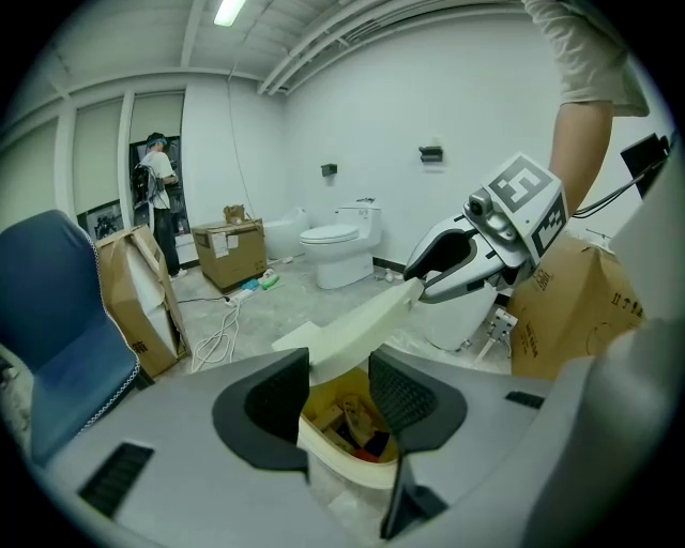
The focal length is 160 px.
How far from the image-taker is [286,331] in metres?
0.892

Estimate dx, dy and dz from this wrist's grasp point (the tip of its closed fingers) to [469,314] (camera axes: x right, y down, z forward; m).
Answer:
(0.549, 0.136, 0.480)

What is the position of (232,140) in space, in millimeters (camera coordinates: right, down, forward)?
(-1564, -1876, 1696)

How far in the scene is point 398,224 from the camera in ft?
4.906

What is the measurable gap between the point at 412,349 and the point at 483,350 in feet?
1.217

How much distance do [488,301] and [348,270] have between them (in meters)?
1.017

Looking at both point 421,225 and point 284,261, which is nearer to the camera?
point 421,225

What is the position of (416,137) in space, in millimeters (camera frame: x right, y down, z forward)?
(648, -1150, 1091)

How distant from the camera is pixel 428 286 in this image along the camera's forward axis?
172mm

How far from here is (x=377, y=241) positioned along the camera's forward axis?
4.724 feet

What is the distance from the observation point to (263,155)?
2.081 metres

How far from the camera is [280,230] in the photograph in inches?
74.08

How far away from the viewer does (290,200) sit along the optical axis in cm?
255.6

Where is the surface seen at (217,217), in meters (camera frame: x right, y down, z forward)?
(-1.763, -0.757, 1.929)

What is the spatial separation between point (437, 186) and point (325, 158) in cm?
138.7

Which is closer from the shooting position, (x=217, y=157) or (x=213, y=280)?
(x=213, y=280)

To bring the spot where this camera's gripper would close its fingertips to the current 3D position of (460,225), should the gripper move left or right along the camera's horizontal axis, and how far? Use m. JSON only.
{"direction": "right", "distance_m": 0.144}

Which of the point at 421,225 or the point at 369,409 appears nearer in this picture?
the point at 369,409

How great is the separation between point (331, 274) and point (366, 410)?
98.6 centimetres

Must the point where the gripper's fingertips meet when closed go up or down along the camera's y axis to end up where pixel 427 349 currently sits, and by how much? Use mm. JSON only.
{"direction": "down", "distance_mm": 364}

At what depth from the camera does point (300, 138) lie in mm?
1964

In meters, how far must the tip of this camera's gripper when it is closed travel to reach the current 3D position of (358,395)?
0.488

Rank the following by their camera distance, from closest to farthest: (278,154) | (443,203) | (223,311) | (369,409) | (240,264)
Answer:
(369,409) < (223,311) < (443,203) < (240,264) < (278,154)

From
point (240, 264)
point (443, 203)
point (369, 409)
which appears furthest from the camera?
point (240, 264)

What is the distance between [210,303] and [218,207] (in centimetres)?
156.7

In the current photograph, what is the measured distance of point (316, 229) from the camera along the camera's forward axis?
4.326 ft

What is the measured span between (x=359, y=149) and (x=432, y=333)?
180.1 cm
